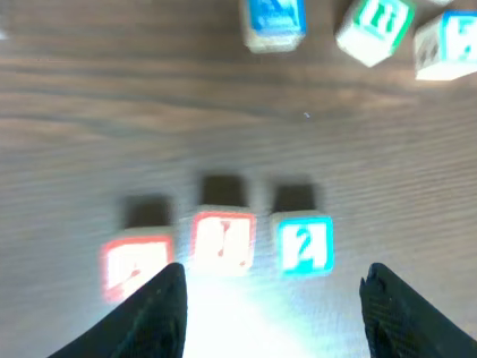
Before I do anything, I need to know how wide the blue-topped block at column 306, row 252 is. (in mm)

30 millimetres

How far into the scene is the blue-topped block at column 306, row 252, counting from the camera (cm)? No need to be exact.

20 centimetres

